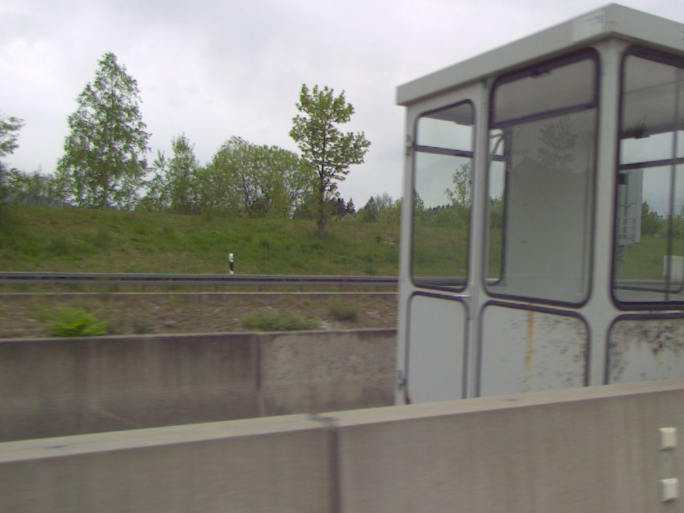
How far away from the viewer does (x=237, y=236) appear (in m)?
29.5

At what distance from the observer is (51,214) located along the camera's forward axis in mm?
27781

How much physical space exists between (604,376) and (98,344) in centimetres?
400

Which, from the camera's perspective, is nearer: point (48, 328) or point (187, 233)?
point (48, 328)

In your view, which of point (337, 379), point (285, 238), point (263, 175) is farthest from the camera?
point (263, 175)

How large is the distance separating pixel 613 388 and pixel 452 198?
5328 centimetres

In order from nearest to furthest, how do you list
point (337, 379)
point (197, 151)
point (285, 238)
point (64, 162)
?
1. point (337, 379)
2. point (285, 238)
3. point (64, 162)
4. point (197, 151)

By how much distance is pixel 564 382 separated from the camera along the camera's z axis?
148 inches

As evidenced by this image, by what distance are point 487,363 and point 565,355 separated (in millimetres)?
744

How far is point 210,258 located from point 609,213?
23.8m

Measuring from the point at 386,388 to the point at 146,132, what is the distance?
33307mm

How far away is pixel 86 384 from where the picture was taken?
5.57 metres

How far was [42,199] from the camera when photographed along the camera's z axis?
3180cm

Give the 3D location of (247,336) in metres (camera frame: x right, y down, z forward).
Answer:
(-0.85, 0.71, 6.21)

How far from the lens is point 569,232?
6299 millimetres

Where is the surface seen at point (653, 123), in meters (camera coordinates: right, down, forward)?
(2.75, -1.13, 5.72)

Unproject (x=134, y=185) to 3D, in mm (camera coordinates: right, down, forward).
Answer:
(-10302, -3382, 34725)

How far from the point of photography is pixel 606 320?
3557 millimetres

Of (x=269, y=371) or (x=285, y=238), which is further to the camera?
(x=285, y=238)

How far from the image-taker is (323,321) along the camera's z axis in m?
7.32

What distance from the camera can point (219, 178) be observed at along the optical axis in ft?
117

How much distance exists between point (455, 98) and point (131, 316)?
3.80 metres
